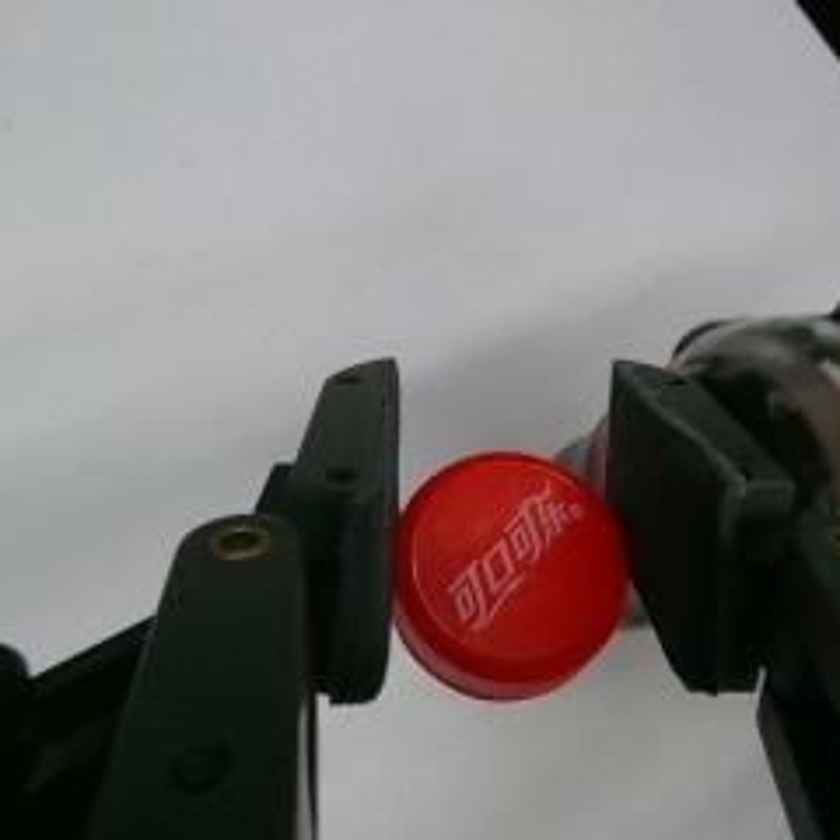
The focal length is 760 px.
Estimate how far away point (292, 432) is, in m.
0.28
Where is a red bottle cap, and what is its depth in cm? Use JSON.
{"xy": [509, 572], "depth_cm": 9.6}
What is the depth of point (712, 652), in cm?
8.4
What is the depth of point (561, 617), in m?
0.10
